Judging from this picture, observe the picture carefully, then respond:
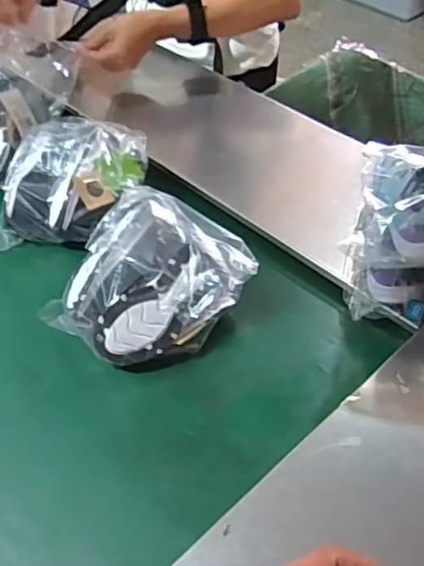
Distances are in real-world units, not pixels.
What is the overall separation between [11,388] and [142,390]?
148mm

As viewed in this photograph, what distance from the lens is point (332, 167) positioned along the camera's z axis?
1.192 metres

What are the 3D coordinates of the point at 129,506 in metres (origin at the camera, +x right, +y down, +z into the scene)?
(-0.081, 0.222, 0.548)

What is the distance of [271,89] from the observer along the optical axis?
1.241 meters

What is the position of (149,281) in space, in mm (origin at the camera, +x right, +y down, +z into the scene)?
(-67, 2, 657)

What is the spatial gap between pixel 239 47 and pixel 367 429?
91.9 cm

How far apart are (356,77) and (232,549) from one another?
1.110 meters

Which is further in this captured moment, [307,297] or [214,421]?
[307,297]

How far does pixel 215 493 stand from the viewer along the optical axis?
0.546 m

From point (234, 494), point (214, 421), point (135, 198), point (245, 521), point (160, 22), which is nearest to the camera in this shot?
point (245, 521)

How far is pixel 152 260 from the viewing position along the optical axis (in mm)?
663

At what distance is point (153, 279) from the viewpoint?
2.159ft

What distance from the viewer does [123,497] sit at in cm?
55.5

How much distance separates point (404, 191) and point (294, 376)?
0.767ft

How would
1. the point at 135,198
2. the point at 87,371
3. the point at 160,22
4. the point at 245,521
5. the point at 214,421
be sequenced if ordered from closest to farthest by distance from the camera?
the point at 245,521
the point at 214,421
the point at 87,371
the point at 135,198
the point at 160,22

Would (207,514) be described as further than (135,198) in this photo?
No

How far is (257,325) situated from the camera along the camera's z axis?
27.33 inches

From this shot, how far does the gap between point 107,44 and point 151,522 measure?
2.557ft

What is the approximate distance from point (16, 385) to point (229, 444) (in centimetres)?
25.7

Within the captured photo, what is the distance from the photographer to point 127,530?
0.529m

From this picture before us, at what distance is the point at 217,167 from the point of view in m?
1.332

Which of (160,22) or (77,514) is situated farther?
(160,22)

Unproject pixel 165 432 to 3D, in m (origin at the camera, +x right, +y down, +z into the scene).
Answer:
(-0.050, 0.163, 0.604)
